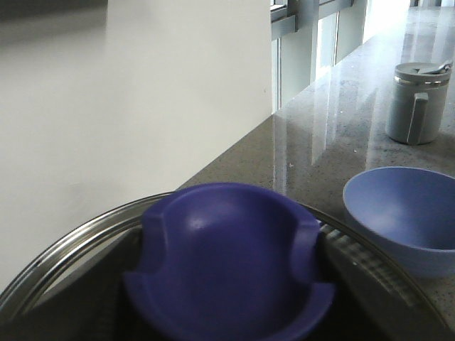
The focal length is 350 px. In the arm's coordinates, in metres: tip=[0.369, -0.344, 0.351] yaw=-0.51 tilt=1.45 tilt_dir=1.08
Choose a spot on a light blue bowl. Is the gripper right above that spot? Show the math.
Light blue bowl: pixel (400, 206)
Where the gripper would land: (226, 255)
Offset right in the image ≈ 0.194 m
Offset up in the image ≈ 0.264 m
Image right, in the arm's axes = (cos(yaw), sin(yaw)) = (cos(-0.51), sin(-0.51)) = (0.873, -0.488)
Image up, in the arm's axes = (-sin(yaw), cos(yaw)) = (0.488, 0.873)
Move = offset right · image right + offset up · image up = 0.194 · (0.873, -0.488) + 0.264 · (0.488, 0.873) = (0.298, 0.136) m
New position = tip + move = (0.369, -0.344) + (0.298, 0.136) = (0.667, -0.208) m
Distance to move = √(0.298² + 0.136²) = 0.328 m
Lined up (within 0.02 m)? 0.328 ≥ 0.02, so no
